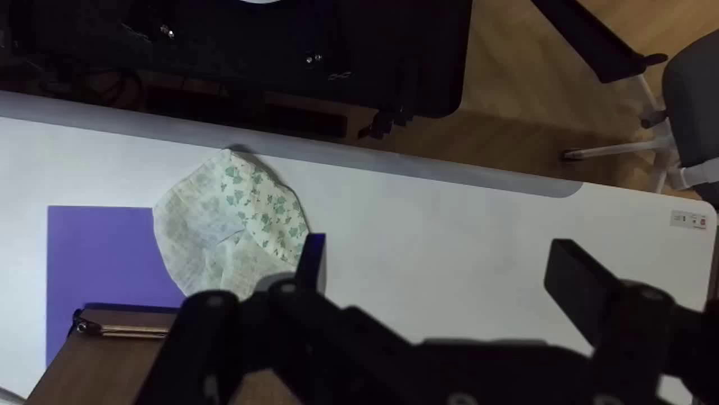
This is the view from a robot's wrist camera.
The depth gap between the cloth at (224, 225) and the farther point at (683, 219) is 7.9 inches.
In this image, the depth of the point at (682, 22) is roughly 59.4 inches.
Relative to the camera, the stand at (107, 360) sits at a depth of 19.4 inches.
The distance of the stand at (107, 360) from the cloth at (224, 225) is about 8.4 inches.
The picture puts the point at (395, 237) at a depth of 25.8 inches.
